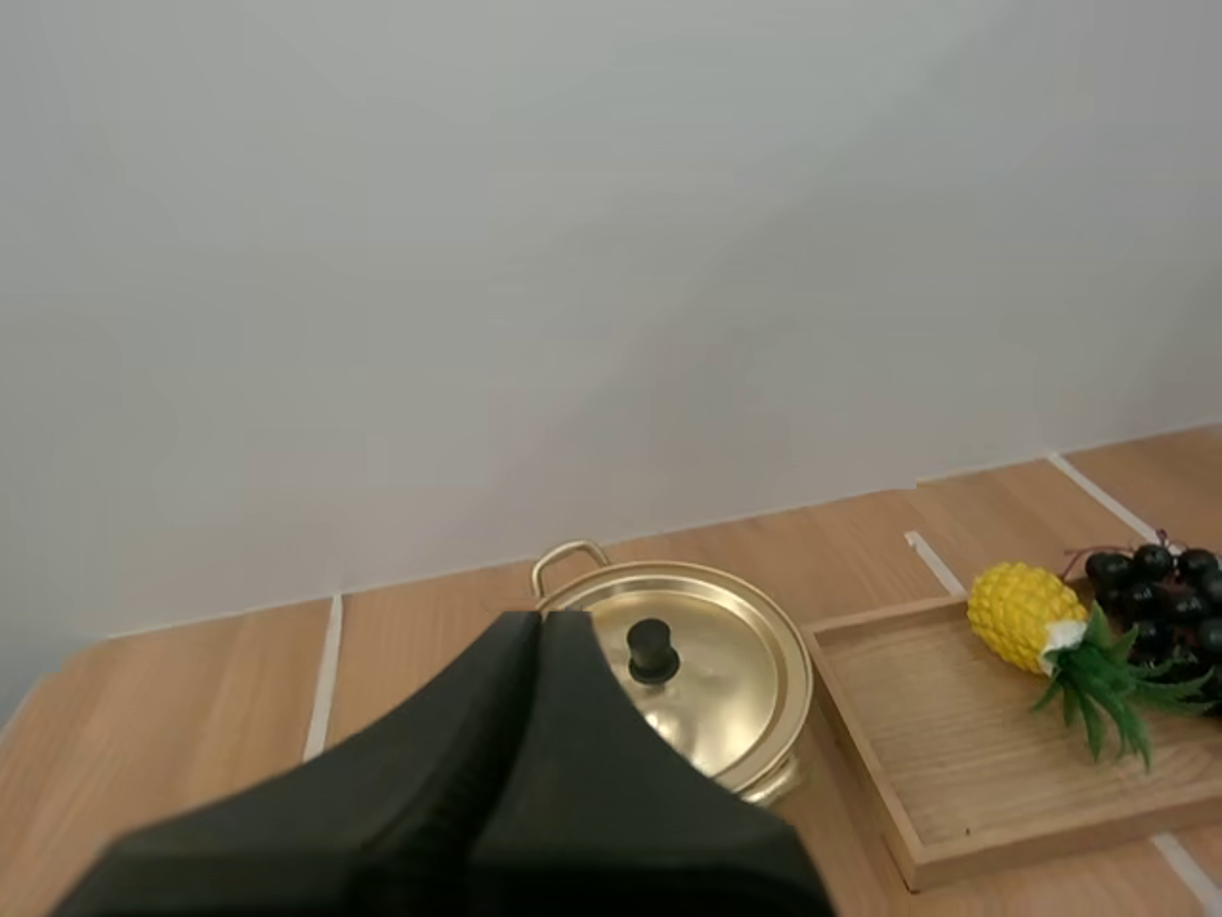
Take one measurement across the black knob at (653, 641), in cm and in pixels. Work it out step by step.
Physical span ≈ 3.3 cm
Edge pixels: (653, 619), (653, 682)
Apparent span = 682 - 619 = 63 px
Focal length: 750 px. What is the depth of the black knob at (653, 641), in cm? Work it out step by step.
Distance = focal length * physical span / apparent span = 750 * 3.3 / 63 = 39.3 cm
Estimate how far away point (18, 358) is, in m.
0.448
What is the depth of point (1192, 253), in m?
0.564
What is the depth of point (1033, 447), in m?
0.642
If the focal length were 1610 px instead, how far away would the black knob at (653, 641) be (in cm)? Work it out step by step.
Distance = focal length * physical span / apparent span = 1610 * 3.3 / 63 = 84.3 cm
